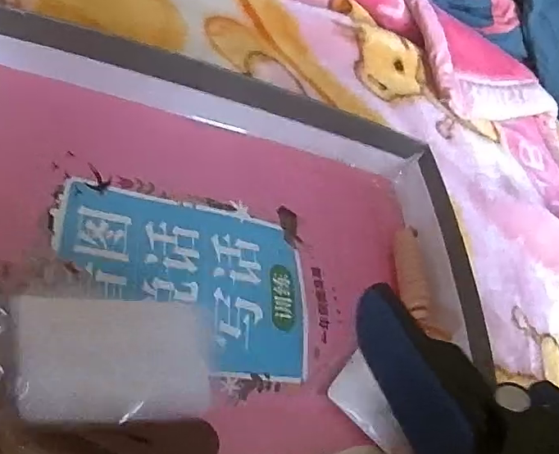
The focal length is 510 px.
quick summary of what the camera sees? A grey-rimmed tray holds a pink item with a blue panel of Chinese text, a white block and a few small objects, with dark gripper parts at the edge and a colourful cartoon-print blanket around it.
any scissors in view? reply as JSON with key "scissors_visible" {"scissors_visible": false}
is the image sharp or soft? It's fairly soft and grainy, with the white block in the foreground blurred.
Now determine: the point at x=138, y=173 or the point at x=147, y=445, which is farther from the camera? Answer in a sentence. The point at x=138, y=173 lies farther out.
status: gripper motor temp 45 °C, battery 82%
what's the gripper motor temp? The gripper motor is at 45 °C.
